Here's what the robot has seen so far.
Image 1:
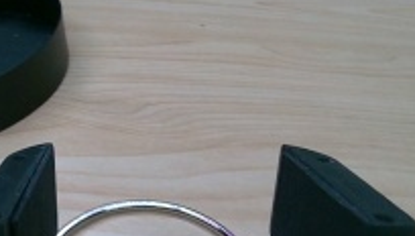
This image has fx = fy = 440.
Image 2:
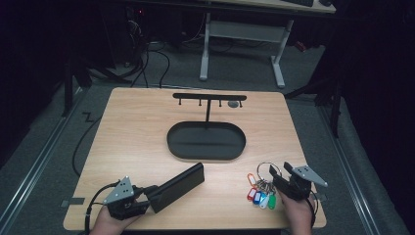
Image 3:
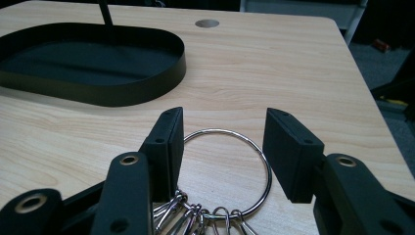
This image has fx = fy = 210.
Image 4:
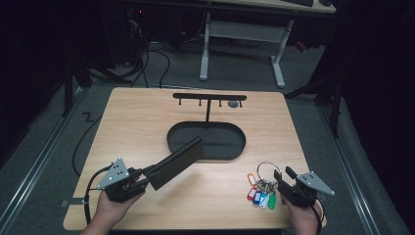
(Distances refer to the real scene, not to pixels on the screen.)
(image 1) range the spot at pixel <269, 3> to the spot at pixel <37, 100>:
18.9 cm
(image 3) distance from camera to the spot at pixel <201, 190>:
16.4 cm
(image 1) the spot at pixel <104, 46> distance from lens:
28.2 cm
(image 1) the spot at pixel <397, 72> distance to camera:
27.2 cm
